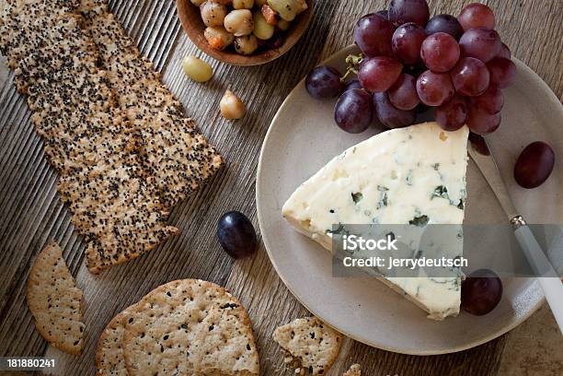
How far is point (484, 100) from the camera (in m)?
0.71
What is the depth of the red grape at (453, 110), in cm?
70.9
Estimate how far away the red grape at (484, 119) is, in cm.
71.6
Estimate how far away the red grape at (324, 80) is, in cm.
75.5
